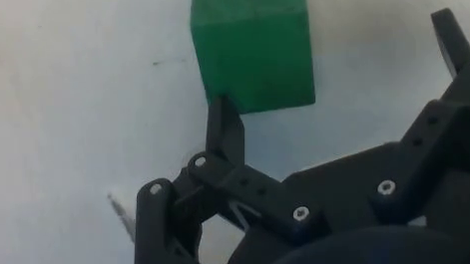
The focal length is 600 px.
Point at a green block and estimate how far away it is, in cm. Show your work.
Location: (248, 15)
Edge pixels: (194, 45), (309, 28)
Apparent size = √((309 − 194)² + (45 − 28)²) = 116 px
Physical size ≈ 4.7 cm
Depth = focal length × physical size / apparent size = 600 × 4.7 / 116 = 24.3 cm
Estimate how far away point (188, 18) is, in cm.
29.6
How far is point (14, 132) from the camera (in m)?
0.341
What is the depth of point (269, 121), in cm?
34.1
